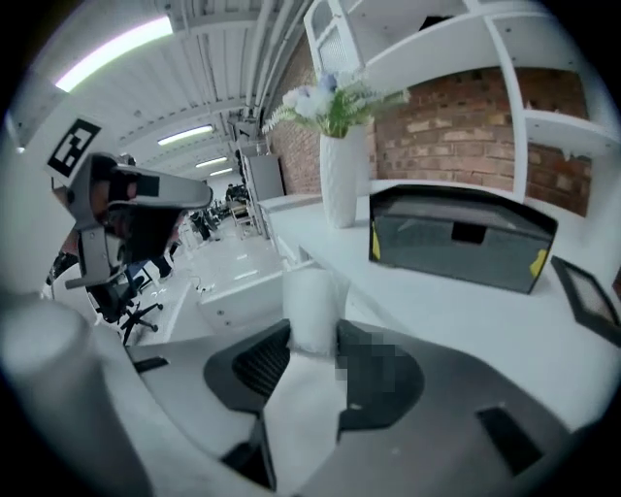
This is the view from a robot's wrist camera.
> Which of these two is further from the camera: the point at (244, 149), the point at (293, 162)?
The point at (244, 149).
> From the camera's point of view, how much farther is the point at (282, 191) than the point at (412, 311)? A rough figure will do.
2.4m.
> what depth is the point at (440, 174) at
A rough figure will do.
0.5m.
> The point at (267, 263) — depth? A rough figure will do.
1.9m.
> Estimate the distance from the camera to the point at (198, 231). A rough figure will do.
3.0m.
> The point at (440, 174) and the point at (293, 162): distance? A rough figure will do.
1.8m.
